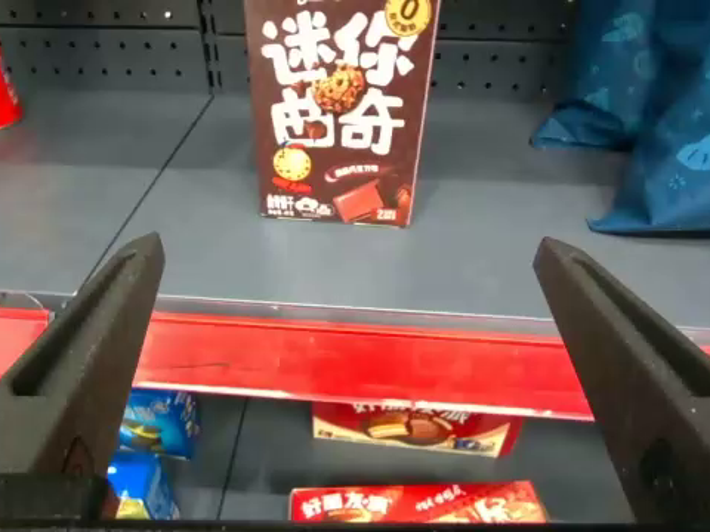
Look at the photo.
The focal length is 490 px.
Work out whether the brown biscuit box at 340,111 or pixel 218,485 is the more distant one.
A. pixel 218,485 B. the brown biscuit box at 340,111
A.
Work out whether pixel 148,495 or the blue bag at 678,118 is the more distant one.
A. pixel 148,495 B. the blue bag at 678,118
A.
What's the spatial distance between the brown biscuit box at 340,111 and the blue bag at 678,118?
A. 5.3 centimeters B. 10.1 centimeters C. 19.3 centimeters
C.
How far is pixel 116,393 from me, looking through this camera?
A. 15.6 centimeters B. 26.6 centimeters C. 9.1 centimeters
C.
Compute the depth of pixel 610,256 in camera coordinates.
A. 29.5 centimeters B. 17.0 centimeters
A.
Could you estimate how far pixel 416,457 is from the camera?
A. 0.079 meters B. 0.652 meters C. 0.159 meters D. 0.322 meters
B.
